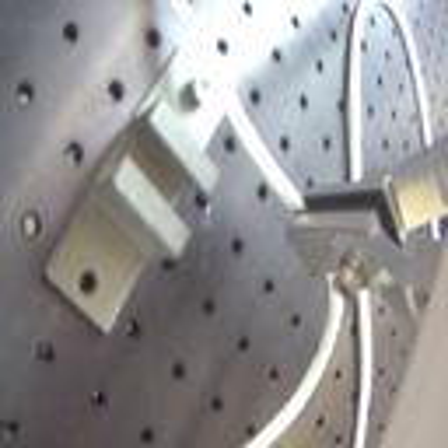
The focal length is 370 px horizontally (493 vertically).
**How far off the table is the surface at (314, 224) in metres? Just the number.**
0.053

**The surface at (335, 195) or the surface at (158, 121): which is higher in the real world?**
surface at (335, 195)

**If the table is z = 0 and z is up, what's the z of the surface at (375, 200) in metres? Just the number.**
0.071

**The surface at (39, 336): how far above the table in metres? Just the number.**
0.000

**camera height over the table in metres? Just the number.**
0.136

